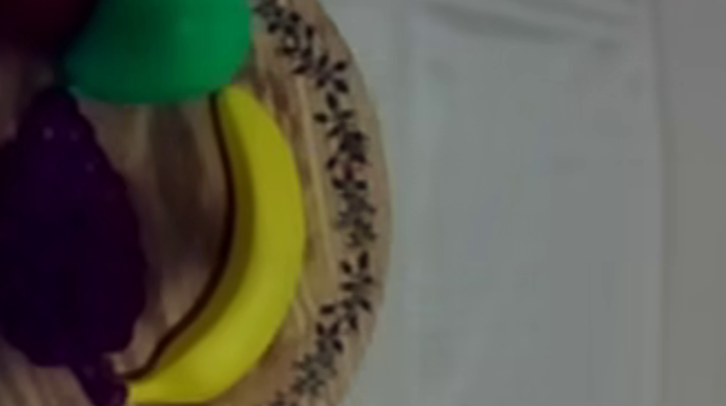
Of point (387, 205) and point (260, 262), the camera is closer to point (260, 262).
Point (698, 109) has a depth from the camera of 21 in.
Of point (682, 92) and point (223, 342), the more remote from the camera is point (682, 92).
